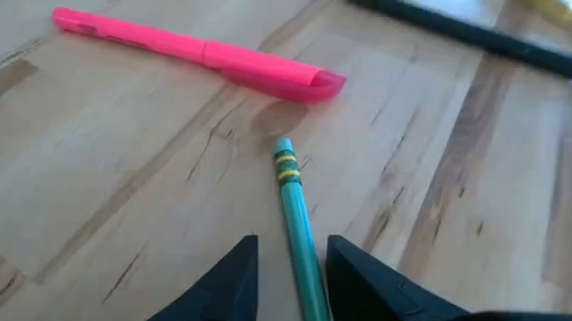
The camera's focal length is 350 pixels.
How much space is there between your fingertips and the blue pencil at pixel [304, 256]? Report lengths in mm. 8 mm
